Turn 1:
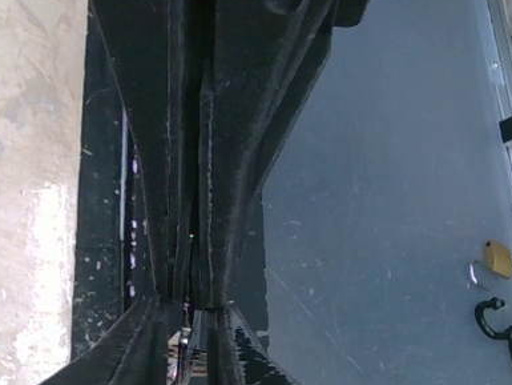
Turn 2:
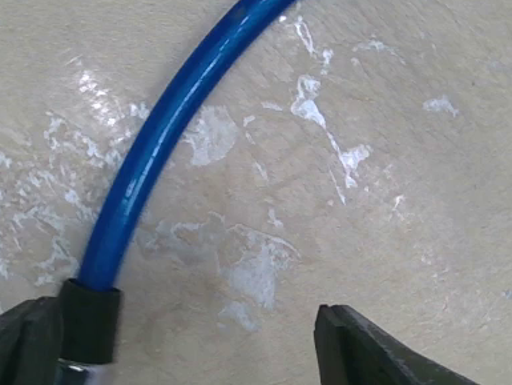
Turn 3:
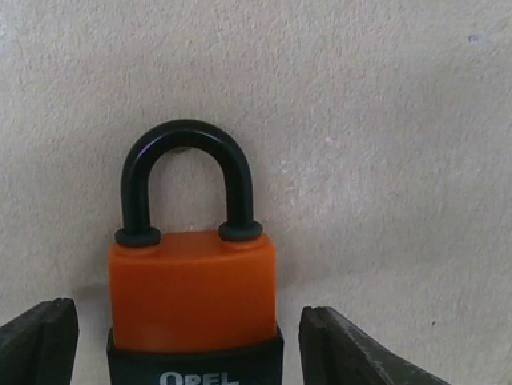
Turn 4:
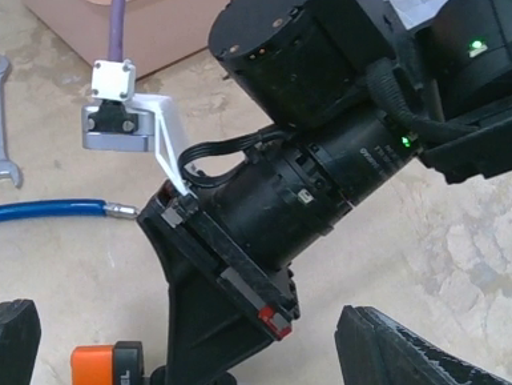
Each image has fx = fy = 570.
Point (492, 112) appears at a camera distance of 25.1 cm.
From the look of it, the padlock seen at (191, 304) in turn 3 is 13.8 cm from the camera.
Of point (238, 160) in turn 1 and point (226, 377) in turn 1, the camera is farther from point (238, 160) in turn 1.
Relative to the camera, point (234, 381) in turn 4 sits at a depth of 36.8 cm.
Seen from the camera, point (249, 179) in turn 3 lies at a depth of 14.3 cm.
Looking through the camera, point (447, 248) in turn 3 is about 16.9 cm away.
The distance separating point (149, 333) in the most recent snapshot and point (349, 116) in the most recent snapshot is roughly 21.6 cm.
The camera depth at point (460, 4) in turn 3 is 14.5 cm.
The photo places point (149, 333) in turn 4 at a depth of 39.6 cm.
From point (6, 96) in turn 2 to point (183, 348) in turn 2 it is 10.0 cm.
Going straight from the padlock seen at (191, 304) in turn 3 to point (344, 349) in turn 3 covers 4.5 cm.
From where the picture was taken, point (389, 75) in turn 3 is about 14.8 cm away.
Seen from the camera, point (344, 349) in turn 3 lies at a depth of 10.7 cm.
